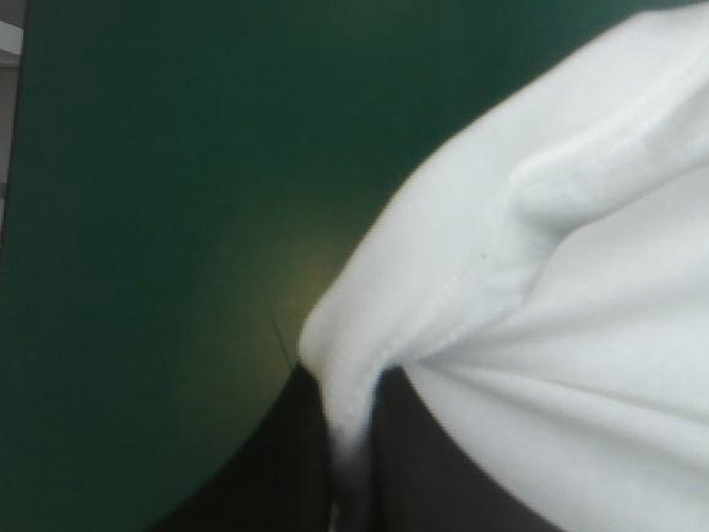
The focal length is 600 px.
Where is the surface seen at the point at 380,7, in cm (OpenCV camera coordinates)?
(0.9, -8.8, 20.3)

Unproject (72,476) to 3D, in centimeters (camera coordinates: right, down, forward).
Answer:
(-11.4, 8.5, 25.1)

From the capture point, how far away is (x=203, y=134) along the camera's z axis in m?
0.225

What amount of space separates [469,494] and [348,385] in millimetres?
33

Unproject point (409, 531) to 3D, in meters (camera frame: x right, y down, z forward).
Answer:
(0.006, 0.027, 0.064)

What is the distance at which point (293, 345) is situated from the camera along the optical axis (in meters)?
0.219

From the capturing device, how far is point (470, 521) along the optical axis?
6.6cm

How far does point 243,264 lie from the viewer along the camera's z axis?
223mm

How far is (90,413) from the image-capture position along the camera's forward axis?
0.247 m

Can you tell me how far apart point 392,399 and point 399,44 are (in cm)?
14.3

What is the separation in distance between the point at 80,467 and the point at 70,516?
0.021 m

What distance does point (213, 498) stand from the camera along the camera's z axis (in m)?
0.071

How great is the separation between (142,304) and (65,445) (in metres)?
0.069

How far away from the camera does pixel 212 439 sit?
231 millimetres

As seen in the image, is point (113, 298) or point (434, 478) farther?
point (113, 298)

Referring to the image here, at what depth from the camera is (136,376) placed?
240mm

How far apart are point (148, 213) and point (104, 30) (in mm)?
76

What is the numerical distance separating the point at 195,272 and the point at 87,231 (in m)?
0.052

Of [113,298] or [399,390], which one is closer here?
[399,390]

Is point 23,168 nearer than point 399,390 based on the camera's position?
No

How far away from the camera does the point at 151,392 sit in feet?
0.781
